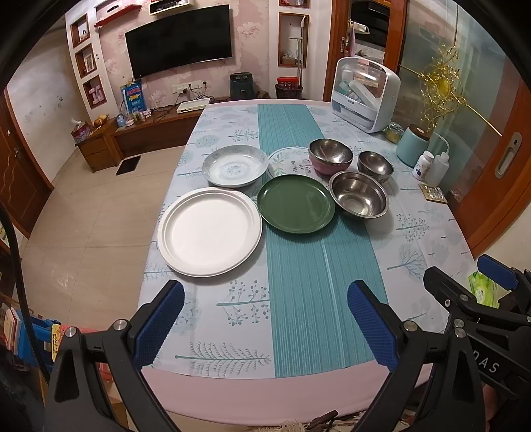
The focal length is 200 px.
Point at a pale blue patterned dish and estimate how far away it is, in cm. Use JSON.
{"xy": [235, 165], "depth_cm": 54.5}
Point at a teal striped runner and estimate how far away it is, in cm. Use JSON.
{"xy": [319, 286], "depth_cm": 35.2}
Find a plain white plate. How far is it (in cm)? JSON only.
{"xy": [209, 231], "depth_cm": 42.4}
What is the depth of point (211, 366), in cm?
26.8
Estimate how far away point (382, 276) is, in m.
0.356
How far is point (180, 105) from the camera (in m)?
1.730
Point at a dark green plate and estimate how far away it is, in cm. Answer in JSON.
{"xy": [296, 208], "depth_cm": 45.3}
